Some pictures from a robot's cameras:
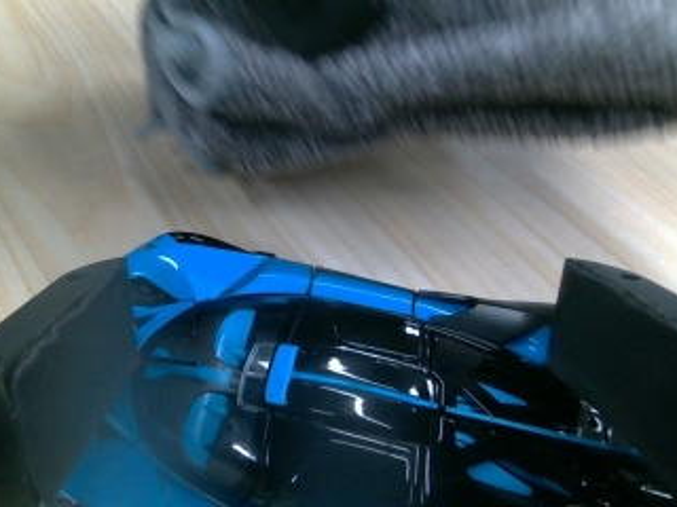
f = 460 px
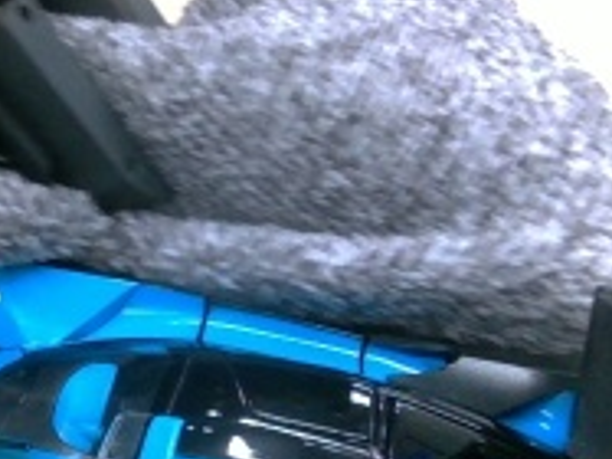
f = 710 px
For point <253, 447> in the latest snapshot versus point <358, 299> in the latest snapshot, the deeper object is point <358, 299> in the latest snapshot.
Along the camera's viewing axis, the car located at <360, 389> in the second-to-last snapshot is 3.1 inches out.
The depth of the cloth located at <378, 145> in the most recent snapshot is 4.3 inches.
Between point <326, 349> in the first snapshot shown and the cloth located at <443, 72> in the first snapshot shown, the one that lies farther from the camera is the cloth located at <443, 72> in the first snapshot shown.
